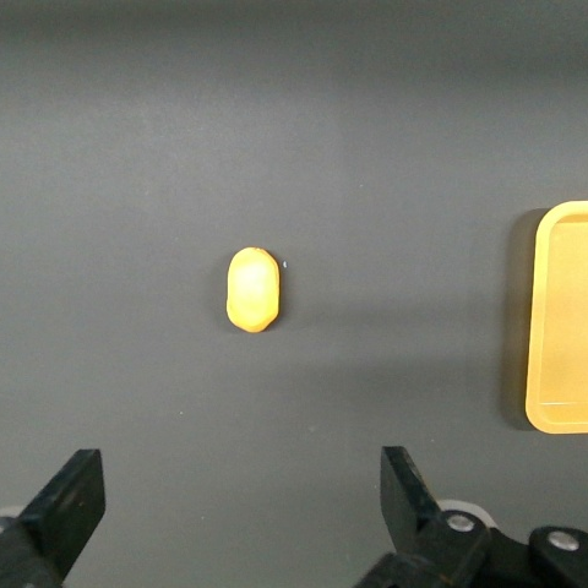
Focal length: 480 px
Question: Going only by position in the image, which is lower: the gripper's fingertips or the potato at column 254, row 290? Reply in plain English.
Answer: The gripper's fingertips are lower in the image.

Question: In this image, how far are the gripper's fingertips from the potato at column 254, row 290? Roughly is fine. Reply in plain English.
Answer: Straight-line range from the fingertips to the potato at column 254, row 290: 13in.

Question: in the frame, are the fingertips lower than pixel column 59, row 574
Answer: No.

